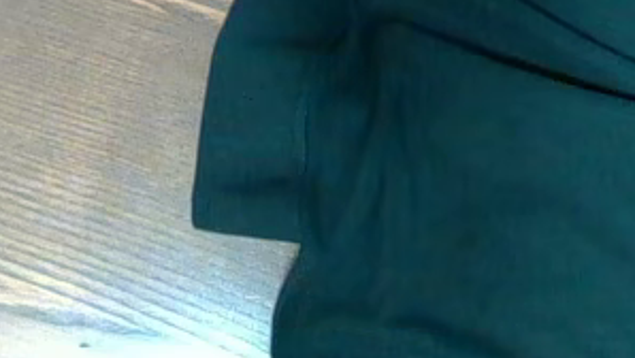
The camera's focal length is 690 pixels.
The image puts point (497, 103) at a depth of 40.9 centimeters.
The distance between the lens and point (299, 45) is 40.9 centimeters.
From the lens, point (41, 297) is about 39.3 centimeters away.
